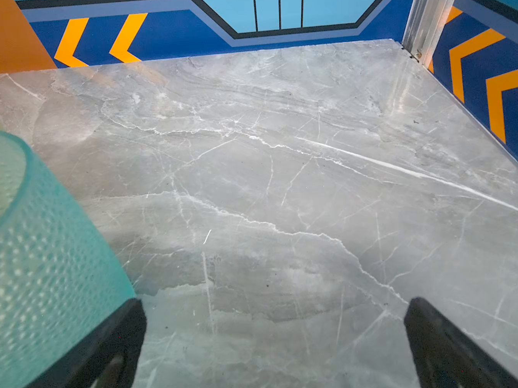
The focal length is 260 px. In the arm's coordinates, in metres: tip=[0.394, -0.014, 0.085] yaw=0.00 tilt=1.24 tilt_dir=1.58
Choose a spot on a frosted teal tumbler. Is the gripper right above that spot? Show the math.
Frosted teal tumbler: pixel (22, 277)
Where the gripper would land: (280, 355)
Offset right in the picture ≈ -0.083 m
Offset up in the picture ≈ 0.006 m
Picture right, in the arm's axes = (cos(yaw), sin(yaw)) = (cos(0.00), sin(0.00)) = (1.000, 0.000)
Picture up, in the arm's axes = (-sin(yaw), cos(yaw)) = (0.000, 1.000)
Move = offset right × picture right + offset up × picture up = -0.083 × (1.000, 0.000) + 0.006 × (0.000, 1.000) = (-0.083, 0.006) m
New position = tip + move = (0.394, -0.014) + (-0.083, 0.006) = (0.311, -0.008) m
Distance to move = √((-0.083)² + 0.006²) = 0.083 m
Lined up (within 0.02 m)? 0.083 ≥ 0.02, so no
